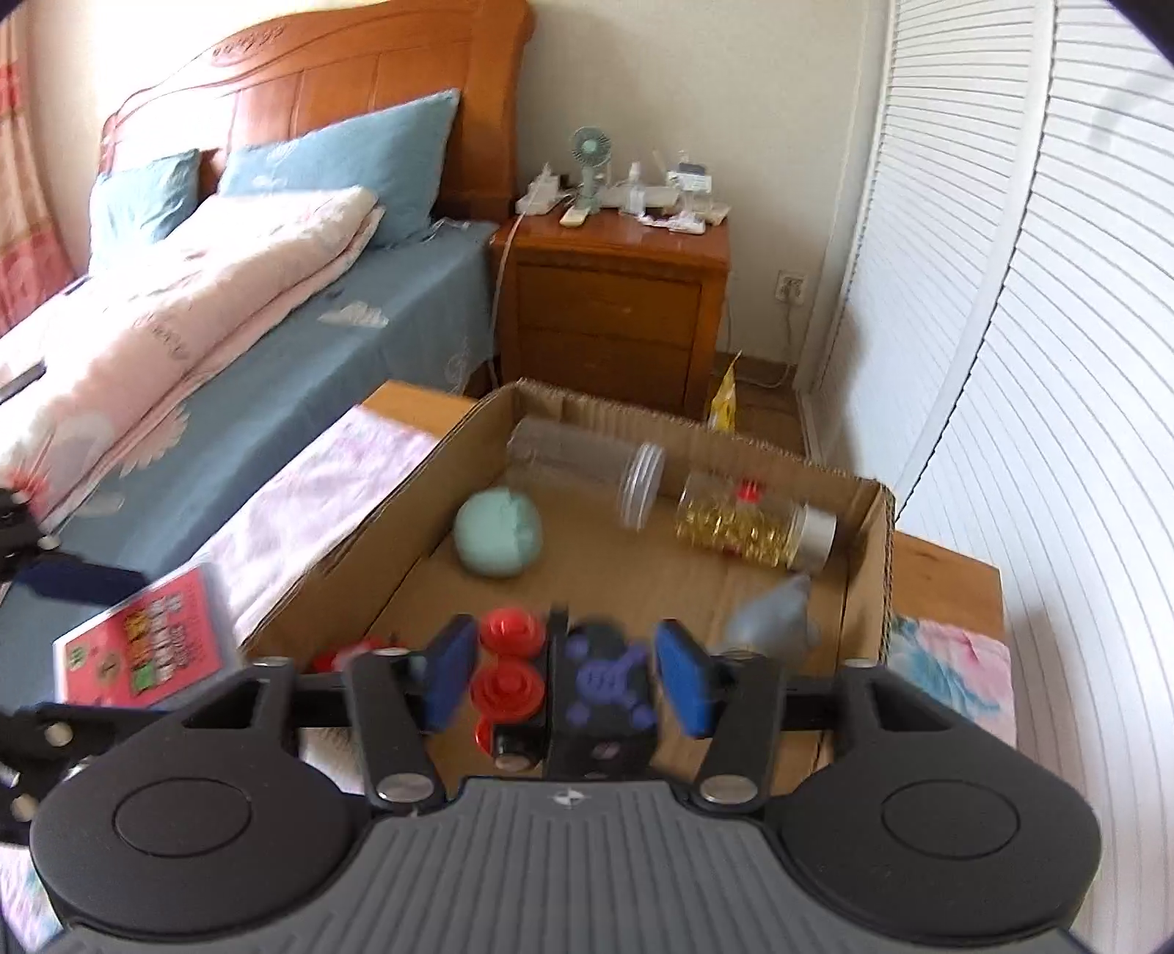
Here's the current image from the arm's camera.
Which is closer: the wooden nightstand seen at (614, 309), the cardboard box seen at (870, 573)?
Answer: cardboard box
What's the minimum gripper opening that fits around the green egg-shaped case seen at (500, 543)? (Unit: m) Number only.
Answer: 0.051
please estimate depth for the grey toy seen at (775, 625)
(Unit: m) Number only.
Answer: 0.228
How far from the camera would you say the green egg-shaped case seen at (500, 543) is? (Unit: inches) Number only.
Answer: 11.8
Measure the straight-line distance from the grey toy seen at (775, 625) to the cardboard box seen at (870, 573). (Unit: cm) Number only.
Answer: 7.8
